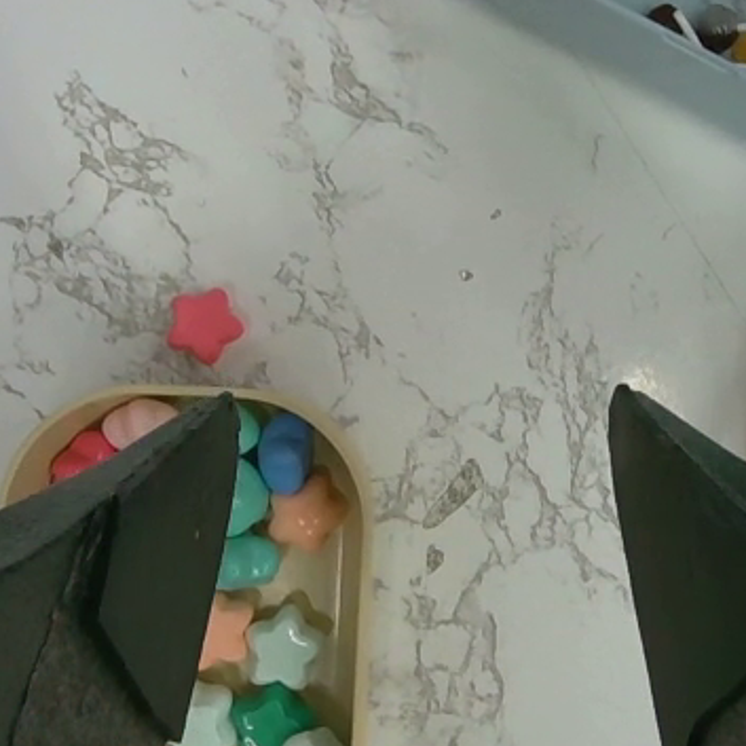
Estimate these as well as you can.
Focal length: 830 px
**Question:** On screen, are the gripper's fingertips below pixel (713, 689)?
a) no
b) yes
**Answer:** a

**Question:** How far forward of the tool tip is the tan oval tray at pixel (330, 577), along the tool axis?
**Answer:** 1.9 cm.

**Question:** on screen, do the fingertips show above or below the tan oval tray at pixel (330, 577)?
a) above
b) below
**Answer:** a

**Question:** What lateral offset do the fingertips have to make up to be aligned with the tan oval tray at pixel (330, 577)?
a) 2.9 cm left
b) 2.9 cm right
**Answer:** a

